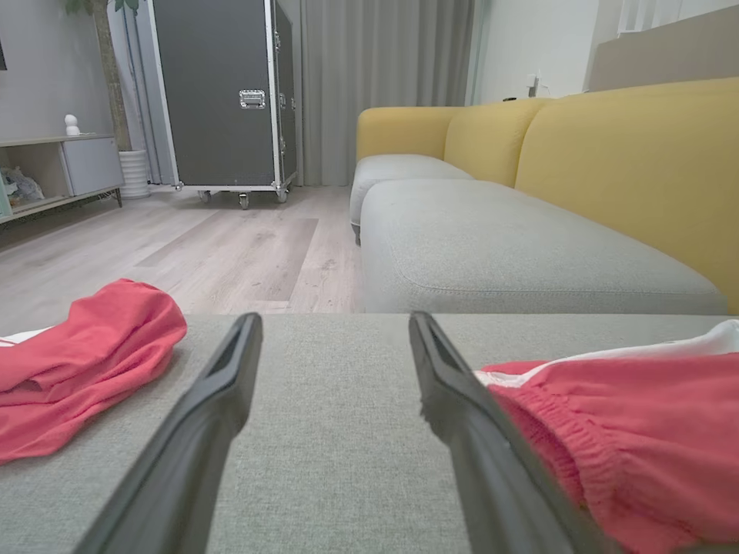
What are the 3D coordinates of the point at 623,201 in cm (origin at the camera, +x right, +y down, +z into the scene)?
(61.9, -18.5, 97.5)

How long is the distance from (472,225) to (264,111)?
200.0 centimetres

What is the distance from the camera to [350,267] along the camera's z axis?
1.611 m

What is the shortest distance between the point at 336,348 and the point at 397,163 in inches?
76.58

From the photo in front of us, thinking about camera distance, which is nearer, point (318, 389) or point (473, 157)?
point (318, 389)

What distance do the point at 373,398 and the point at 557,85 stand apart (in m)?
2.131

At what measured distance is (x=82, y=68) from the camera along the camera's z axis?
2.586m

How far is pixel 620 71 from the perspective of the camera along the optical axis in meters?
1.508

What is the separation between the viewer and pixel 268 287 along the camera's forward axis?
138.1cm

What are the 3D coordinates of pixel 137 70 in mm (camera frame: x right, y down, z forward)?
(-2034, -1826, 3148)

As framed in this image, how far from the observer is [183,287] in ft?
4.419

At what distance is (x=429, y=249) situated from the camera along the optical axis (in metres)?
0.718

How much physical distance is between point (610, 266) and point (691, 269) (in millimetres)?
185

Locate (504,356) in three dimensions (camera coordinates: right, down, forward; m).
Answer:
(0.117, 0.070, 0.338)

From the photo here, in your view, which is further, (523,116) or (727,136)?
(523,116)

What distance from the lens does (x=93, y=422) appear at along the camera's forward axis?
0.242m

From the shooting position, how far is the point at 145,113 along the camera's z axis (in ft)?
10.717

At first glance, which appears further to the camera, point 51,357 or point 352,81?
point 352,81

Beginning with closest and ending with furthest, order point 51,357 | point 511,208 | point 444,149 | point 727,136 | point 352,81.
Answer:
point 51,357
point 727,136
point 511,208
point 444,149
point 352,81

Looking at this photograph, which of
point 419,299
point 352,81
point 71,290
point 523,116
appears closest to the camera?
point 419,299

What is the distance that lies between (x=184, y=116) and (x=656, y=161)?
2448 millimetres

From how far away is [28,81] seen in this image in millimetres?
2089

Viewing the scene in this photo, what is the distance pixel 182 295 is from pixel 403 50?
2994 mm
